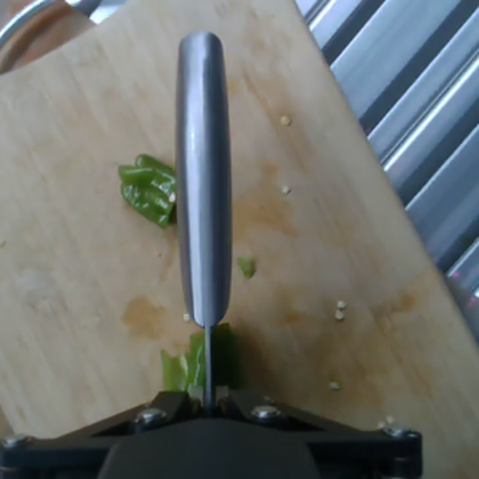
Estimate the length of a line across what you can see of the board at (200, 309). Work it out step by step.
Actual size: about 23.3 cm
Edge pixels: (6, 412), (399, 205)
Size in pixels = sqrt((399 - 6)^2 + (412 - 205)^2) = 444 px
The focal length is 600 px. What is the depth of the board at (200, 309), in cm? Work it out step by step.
Depth = focal length * actual size / size in pixels = 600 * 23.3 / 444 = 31.5 cm
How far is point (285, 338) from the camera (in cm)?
30.9
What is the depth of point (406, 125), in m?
0.320
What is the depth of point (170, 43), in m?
0.312
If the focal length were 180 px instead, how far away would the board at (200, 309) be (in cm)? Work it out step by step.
Depth = focal length * actual size / size in pixels = 180 * 23.3 / 444 = 9.4 cm
